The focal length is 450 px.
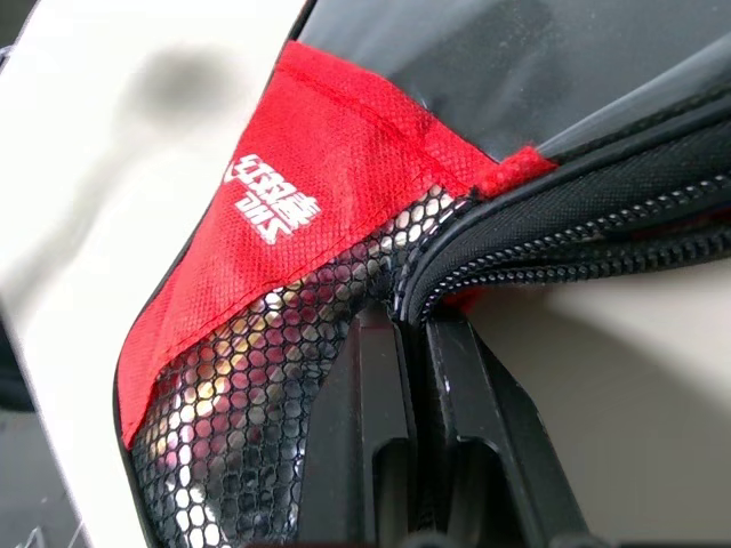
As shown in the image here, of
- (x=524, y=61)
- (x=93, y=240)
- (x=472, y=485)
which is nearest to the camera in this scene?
(x=472, y=485)

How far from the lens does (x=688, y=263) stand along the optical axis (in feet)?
0.244

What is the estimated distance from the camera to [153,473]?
11.0 centimetres

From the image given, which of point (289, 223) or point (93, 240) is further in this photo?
point (93, 240)

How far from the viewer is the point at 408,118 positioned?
10.4 cm

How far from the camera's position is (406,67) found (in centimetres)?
11.9

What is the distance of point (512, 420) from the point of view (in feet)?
0.206

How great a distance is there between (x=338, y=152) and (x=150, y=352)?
7.4 cm

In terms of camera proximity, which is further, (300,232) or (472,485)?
(300,232)

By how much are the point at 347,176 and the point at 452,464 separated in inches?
2.57

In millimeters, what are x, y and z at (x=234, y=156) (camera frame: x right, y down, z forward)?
(-35, -33, 126)

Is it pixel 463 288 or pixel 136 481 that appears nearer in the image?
pixel 463 288

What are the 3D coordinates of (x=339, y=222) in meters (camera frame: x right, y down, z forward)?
(-0.005, -0.012, 0.102)

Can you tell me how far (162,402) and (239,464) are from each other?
2.8cm

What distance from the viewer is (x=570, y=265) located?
0.074 metres

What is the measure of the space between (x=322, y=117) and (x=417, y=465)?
0.275ft

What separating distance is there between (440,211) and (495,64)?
0.039 metres

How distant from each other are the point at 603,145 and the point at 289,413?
0.081 meters

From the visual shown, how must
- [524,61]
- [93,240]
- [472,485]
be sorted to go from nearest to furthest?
[472,485] → [524,61] → [93,240]

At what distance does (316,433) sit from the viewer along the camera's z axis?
0.063 metres

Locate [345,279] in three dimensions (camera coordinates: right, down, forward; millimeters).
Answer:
(-3, 1, 101)

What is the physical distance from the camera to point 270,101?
0.126 metres

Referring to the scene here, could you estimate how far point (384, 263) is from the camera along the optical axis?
0.097 metres
